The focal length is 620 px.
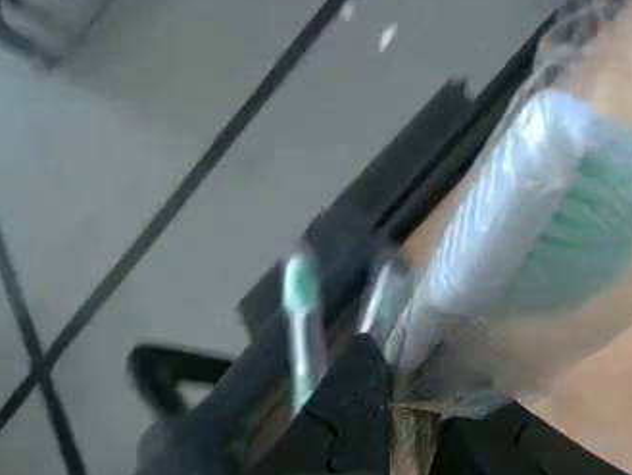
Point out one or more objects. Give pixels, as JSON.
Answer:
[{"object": "wrapped green toothbrush", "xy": [548, 216]}]

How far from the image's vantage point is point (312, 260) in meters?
0.33

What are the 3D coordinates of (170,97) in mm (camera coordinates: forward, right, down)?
(2028, -467, -450)

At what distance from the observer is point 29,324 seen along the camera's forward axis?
209.9cm

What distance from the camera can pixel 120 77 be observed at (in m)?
2.23

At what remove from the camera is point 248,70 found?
6.058 ft

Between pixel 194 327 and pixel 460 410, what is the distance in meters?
1.63

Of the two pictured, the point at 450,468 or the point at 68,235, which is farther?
the point at 68,235

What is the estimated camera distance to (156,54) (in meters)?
2.14

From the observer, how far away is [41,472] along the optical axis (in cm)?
181.7

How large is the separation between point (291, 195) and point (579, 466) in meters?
1.56

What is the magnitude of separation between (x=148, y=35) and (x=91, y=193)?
58.6 centimetres

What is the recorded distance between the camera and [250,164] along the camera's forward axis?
1735 mm

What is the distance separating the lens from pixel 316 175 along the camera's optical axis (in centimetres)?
158.6

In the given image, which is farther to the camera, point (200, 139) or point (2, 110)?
point (2, 110)

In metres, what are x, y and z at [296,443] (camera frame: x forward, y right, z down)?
(0.068, -0.002, 0.023)

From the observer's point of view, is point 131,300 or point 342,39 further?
point 131,300

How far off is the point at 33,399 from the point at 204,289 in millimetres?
734
